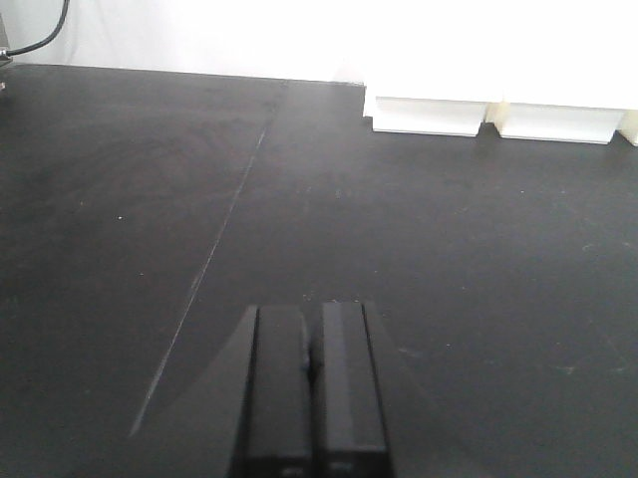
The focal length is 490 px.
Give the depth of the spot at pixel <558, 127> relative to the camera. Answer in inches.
23 in, roughly.

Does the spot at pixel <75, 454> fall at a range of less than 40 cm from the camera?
yes

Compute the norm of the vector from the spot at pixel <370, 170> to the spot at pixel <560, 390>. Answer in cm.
I get 29 cm.

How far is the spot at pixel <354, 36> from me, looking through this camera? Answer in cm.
76 cm or so.

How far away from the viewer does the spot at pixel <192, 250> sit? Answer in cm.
Estimated at 39 cm.

